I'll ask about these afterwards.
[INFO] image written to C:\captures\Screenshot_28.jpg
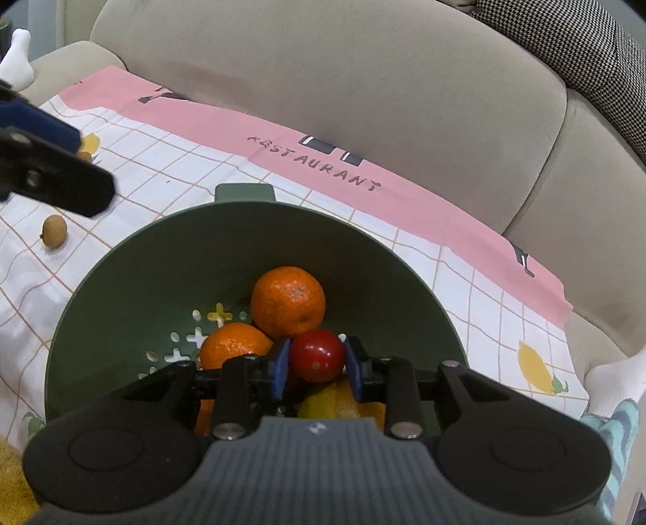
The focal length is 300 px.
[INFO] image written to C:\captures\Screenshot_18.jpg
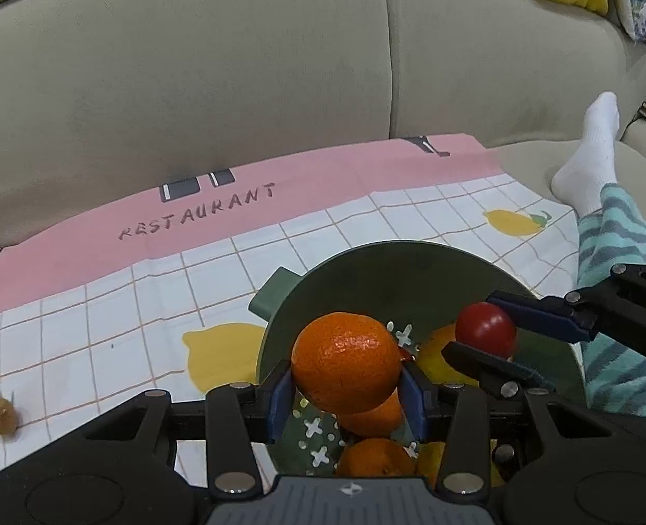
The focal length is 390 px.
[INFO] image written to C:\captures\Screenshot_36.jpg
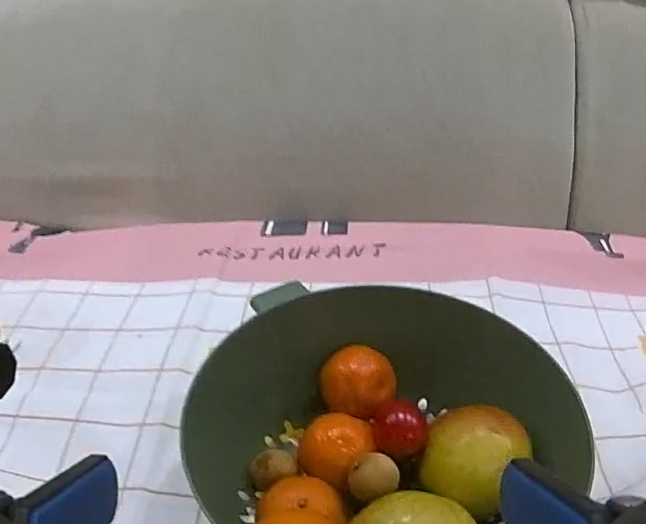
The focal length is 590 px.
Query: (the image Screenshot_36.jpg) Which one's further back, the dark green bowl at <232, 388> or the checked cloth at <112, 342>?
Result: The checked cloth
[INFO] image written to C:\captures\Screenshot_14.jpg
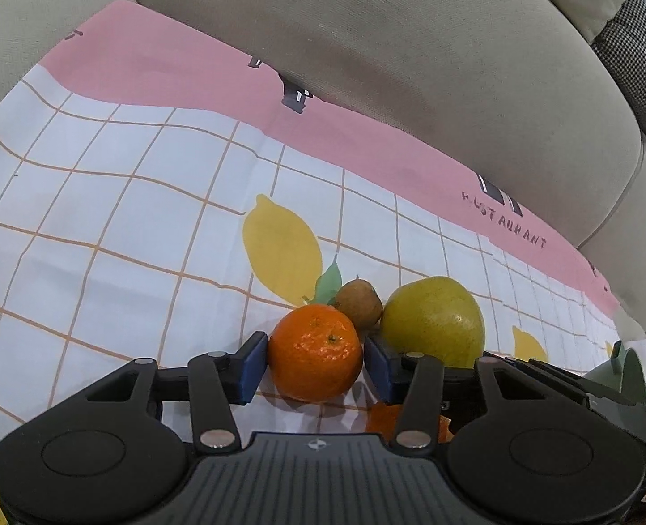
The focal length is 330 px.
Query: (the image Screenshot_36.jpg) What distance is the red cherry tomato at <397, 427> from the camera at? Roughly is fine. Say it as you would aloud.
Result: Thirty centimetres
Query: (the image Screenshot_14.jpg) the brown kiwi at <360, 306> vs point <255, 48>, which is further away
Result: Point <255, 48>
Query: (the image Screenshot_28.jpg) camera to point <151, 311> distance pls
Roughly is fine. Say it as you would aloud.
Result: Fifteen centimetres
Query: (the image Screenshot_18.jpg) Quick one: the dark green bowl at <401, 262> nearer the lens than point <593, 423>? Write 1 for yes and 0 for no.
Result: 0
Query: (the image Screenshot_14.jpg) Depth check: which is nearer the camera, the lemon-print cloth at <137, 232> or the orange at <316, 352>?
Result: The orange
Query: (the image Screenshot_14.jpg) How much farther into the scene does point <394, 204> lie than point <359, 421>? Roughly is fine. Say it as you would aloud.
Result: Nine centimetres
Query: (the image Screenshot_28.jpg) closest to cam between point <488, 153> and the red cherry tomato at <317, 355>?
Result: The red cherry tomato at <317, 355>
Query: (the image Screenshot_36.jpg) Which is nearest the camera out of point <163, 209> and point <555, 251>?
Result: Point <555, 251>
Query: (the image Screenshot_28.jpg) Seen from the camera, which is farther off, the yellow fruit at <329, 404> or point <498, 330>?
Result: Point <498, 330>
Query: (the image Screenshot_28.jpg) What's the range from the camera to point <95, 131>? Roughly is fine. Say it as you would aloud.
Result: Twenty-eight centimetres
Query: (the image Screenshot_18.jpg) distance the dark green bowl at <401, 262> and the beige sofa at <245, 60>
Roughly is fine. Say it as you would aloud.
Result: Thirty centimetres
